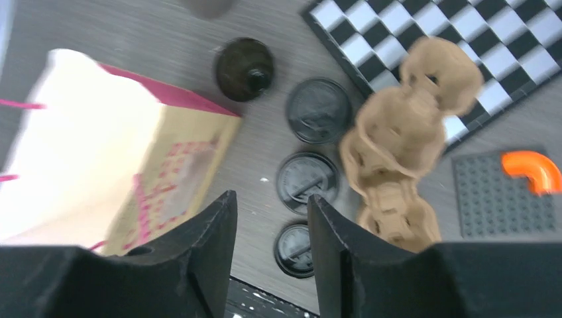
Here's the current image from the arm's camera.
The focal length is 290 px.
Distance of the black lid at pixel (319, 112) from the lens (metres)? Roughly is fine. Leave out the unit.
0.38
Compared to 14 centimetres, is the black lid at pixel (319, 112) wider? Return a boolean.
False
